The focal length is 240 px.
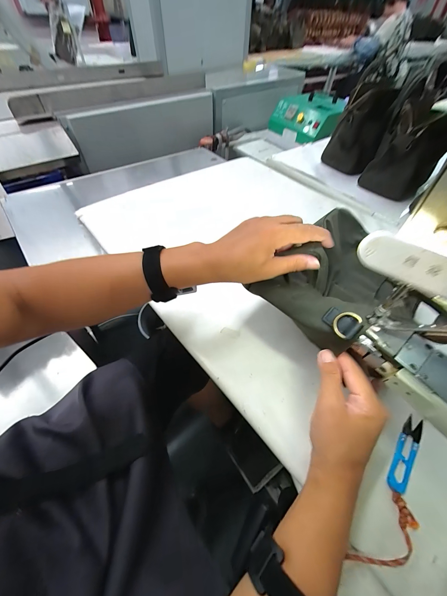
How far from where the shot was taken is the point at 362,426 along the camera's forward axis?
23.8 cm

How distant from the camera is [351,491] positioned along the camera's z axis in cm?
22.5

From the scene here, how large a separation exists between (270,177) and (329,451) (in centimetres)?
81.3

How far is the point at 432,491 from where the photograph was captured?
0.281 metres

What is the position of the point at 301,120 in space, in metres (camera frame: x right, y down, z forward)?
(0.370, -0.845, 1.149)

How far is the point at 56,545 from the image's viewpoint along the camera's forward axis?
28.2 cm

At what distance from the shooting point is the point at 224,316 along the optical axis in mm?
410

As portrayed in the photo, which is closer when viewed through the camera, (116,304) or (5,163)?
(116,304)

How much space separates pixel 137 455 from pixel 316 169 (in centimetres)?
91.7

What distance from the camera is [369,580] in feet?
0.831

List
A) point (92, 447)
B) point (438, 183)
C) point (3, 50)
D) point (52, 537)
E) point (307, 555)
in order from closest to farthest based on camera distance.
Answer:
point (438, 183)
point (307, 555)
point (52, 537)
point (92, 447)
point (3, 50)

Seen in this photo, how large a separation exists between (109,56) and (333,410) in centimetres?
287.9

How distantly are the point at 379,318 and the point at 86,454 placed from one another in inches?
17.91

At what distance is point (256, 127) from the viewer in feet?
4.757

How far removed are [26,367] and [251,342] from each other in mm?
727

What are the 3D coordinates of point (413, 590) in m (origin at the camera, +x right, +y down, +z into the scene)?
(0.183, 0.281, 0.231)

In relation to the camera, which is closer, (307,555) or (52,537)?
(307,555)

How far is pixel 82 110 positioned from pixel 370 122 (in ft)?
3.170

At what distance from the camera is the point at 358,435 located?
0.775 ft

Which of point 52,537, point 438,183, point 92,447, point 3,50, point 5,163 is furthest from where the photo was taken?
point 3,50

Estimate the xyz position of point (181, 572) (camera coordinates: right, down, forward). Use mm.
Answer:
(-59, 380, 333)

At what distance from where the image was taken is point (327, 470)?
9.12 inches

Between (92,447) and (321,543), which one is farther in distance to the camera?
(92,447)
